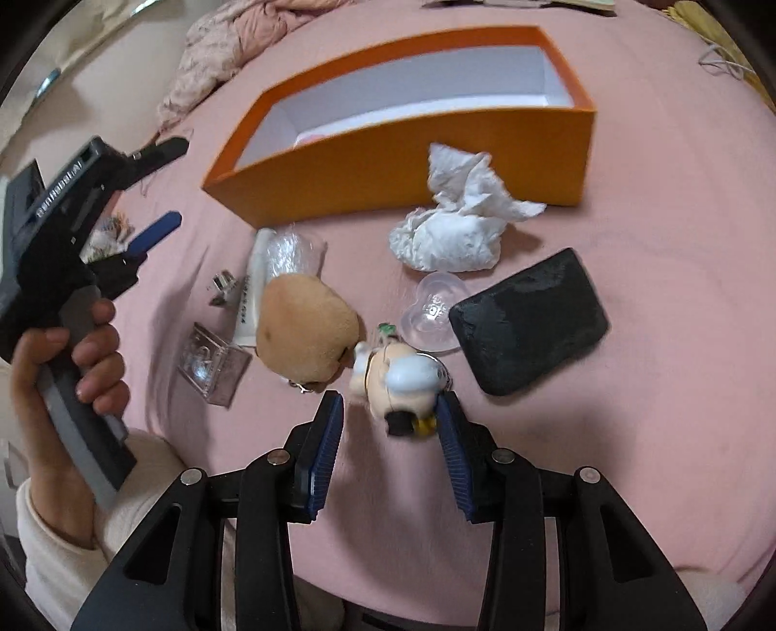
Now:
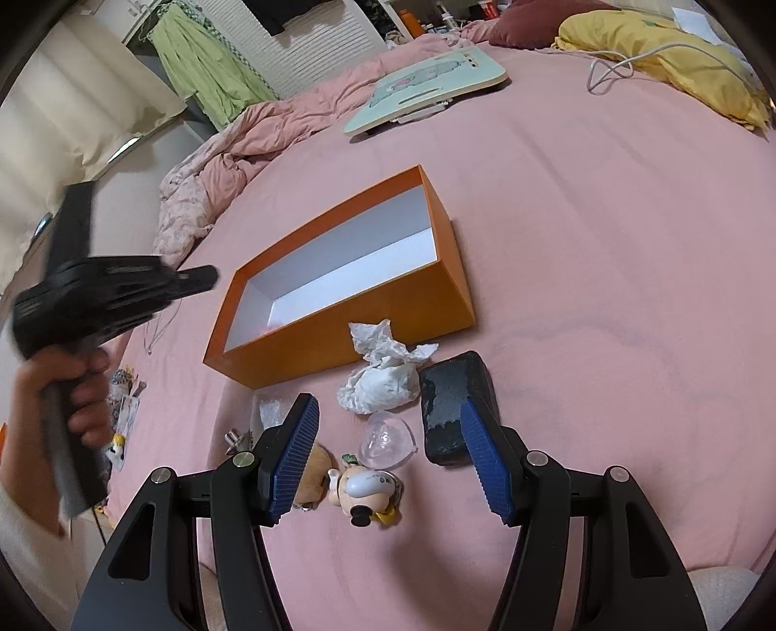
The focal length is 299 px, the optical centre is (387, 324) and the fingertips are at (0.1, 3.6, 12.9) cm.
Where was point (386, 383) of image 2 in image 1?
[468, 233]
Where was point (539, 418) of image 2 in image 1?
[632, 340]
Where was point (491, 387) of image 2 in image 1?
[589, 286]
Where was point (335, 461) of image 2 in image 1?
[364, 330]
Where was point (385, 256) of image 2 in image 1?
[481, 101]
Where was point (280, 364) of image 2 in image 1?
[308, 193]
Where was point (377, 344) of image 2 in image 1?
[468, 178]
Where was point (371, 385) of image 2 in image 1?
[446, 231]
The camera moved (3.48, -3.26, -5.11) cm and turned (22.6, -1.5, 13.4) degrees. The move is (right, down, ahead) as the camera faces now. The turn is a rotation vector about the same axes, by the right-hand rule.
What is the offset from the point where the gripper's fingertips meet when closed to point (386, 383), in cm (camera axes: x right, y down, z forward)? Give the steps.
Same point in image 1: (468, 233)
Lens distortion: small
With the camera's turn undone = (468, 233) rotated by (-22.6, 1.5, -13.4) degrees = (463, 336)
Parallax in x = 463 - 386 = 77 px
Pixels from centre = 463 - 387 = 76 px
Depth = (focal length · move right - pixels from centre · move ahead) / parallax = (299 · 3.48 - 76 · (-5.11)) / 77 = (1040.52 - (-388.36)) / 77 = 1428.88 / 77 = 18.6 cm
Right of the camera = (x - centre x) · depth / focal length = (386 - 387) · 18.6 / 299 = -0.1 cm
Down from the camera = (y - centre y) · depth / focal length = (383 - 324) · 18.6 / 299 = 3.7 cm
Offset = (right, down, depth) - fingertips = (-0.1, 3.7, 18.6) - (0.1, 3.6, 12.9) = (-0.2, 0.1, 5.7) cm
Would the fingertips close on that exact spot? no
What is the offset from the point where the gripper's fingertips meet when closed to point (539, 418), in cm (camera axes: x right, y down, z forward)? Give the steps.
Same point in image 1: (632, 340)
Lens distortion: too large to triangulate
Depth by eye ≈ 14.5 cm
Right of the camera ≈ 8.4 cm
Down from the camera ≈ 5.2 cm
Offset = (right, down, depth) - fingertips = (8.4, 5.2, 14.5) - (0.1, 3.6, 12.9) = (8.3, 1.6, 1.6) cm
Would the fingertips close on that exact spot? no
